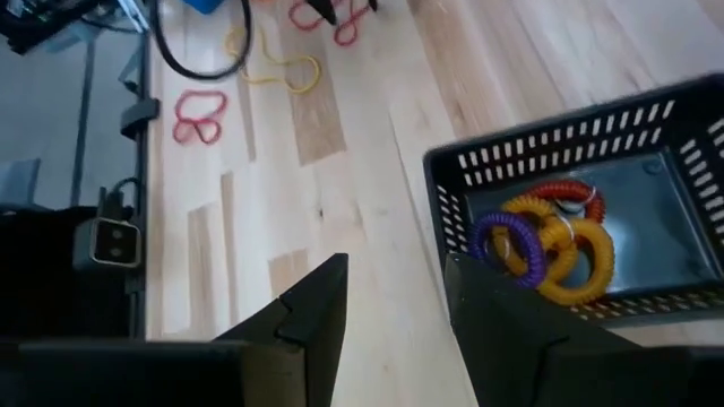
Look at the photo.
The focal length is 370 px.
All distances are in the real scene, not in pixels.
Going straight from the spot at 553,93 to the spot at 51,149 covers 2499 mm.
From the camera's viewpoint, the farther of the spot at 303,63 and the spot at 403,300 is the spot at 303,63.
The camera sees the spot at 553,93 at a depth of 262 mm.
Of the spot at 701,46 and the spot at 51,149, the one farther from the camera is the spot at 51,149.
Seen from the camera, the spot at 707,309 lies at a depth of 159 mm.
The photo places the spot at 411,293 at a depth of 260 mm.
A string stretched from the spot at 411,293 to the spot at 403,300 would measure 7 mm.
